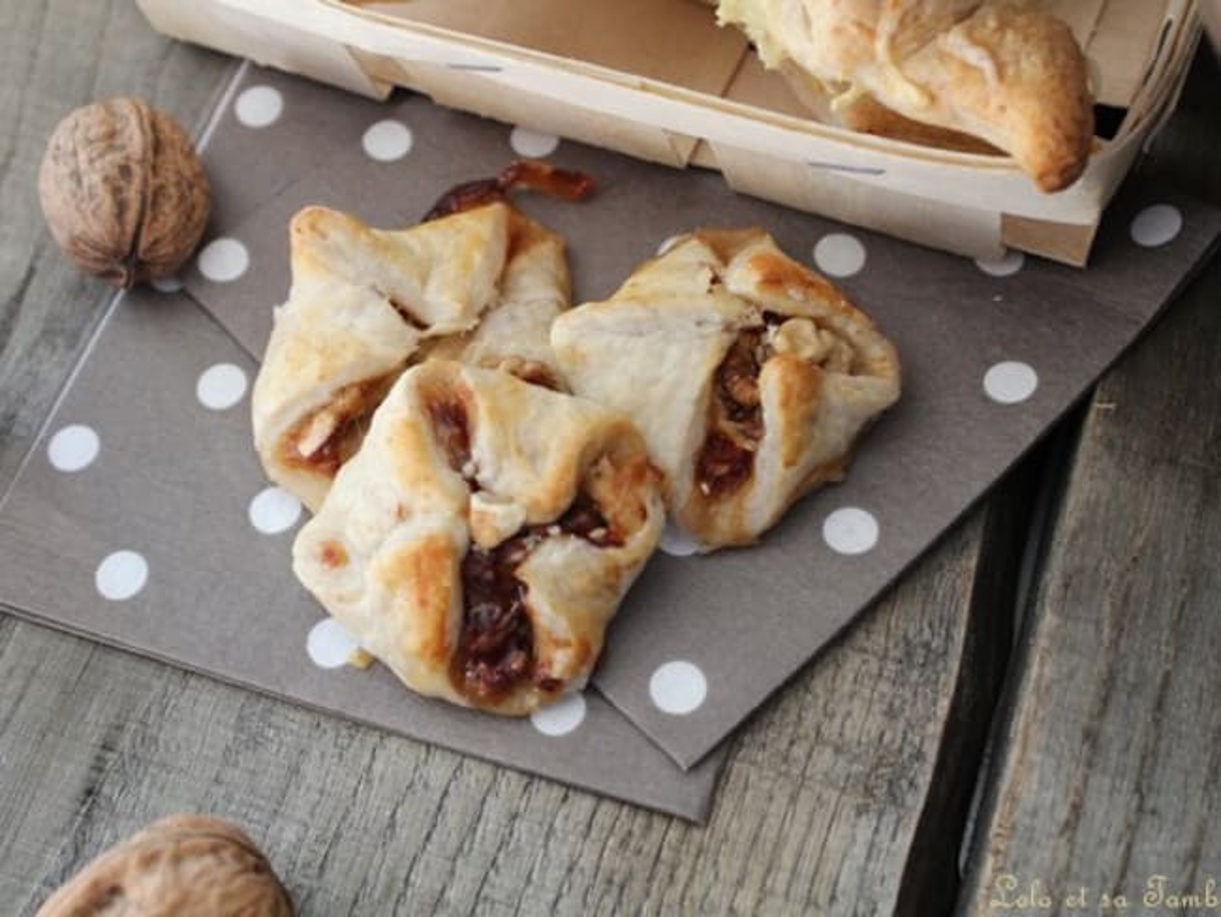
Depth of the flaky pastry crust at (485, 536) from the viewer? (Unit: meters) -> 0.525
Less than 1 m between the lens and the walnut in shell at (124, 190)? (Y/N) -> Y
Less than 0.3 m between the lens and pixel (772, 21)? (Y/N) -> N
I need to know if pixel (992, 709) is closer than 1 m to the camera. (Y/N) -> Y
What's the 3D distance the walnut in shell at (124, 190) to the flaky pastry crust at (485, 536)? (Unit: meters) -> 0.122
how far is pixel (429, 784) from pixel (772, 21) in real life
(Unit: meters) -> 0.165
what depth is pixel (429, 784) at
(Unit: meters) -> 0.542
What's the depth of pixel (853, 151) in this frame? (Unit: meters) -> 0.540
